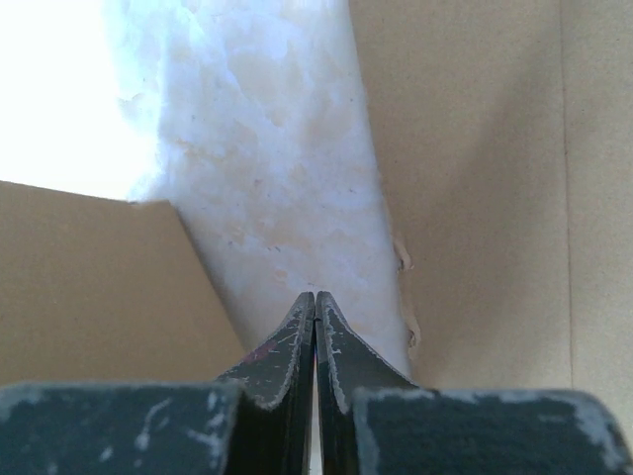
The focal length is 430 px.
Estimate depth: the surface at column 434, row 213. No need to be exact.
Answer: Around 15 cm.
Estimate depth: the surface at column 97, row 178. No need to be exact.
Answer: Around 25 cm.
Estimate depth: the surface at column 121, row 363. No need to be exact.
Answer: Around 13 cm.
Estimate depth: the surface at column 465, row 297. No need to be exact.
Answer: Around 16 cm.
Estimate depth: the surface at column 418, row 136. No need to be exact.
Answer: Around 15 cm.
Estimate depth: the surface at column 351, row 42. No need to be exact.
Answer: Around 15 cm.
